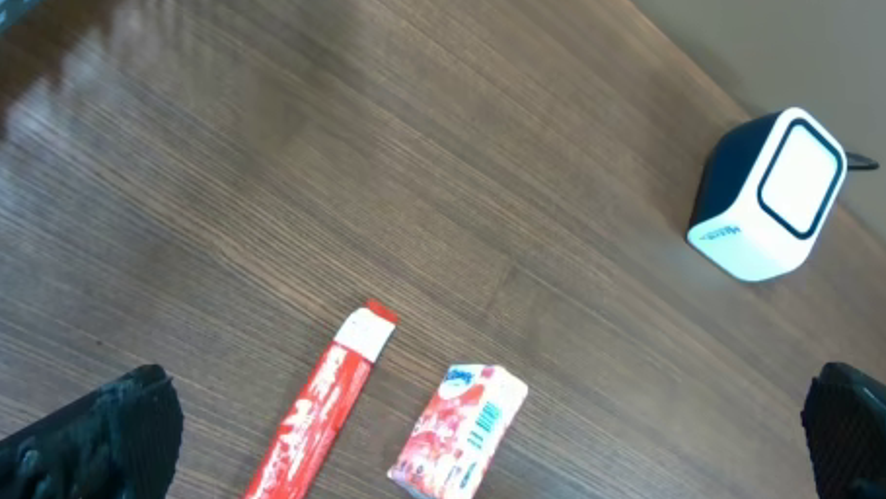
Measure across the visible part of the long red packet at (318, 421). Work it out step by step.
Real size: about 2.8 cm
Opposite edges: (292, 407), (338, 432)
Size in pixels = sqrt((338 - 292)^2 + (432 - 407)^2) = 52 px
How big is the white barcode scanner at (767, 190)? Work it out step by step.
Real size: about 14.1 cm
Opposite edges: (723, 268), (810, 115)
Size in pixels = sqrt((810 - 723)^2 + (268 - 115)^2) = 176 px
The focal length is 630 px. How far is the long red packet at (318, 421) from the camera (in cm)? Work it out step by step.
Distance = focal length * real size / size in pixels = 630 * 2.8 / 52 = 33.9 cm
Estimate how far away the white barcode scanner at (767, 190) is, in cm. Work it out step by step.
Distance = focal length * real size / size in pixels = 630 * 14.1 / 176 = 50.5 cm
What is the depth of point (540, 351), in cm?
42.2
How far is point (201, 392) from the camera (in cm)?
31.2
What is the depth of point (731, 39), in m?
0.565
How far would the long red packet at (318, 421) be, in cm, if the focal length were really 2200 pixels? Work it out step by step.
Distance = focal length * real size / size in pixels = 2200 * 2.8 / 52 = 118.5 cm
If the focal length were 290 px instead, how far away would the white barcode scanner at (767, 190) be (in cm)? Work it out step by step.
Distance = focal length * real size / size in pixels = 290 * 14.1 / 176 = 23.2 cm
